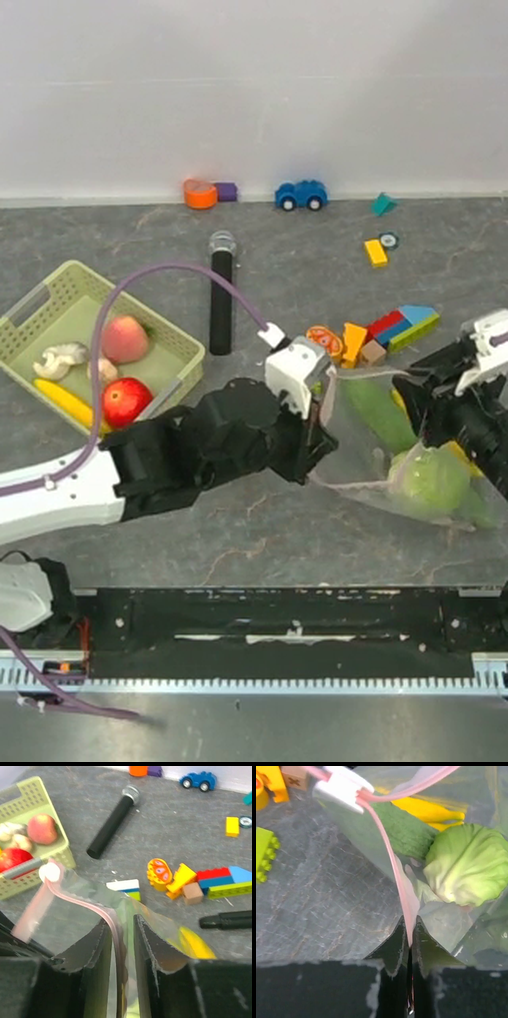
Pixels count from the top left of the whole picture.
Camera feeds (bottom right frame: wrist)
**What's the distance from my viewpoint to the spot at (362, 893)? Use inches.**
~13.5 in

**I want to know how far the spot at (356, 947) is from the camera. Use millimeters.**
~326 mm

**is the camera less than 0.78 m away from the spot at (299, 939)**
yes

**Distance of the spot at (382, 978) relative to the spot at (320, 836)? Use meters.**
~0.335 m

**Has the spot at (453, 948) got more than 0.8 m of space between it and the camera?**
no

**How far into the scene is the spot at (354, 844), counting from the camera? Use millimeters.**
~350 mm

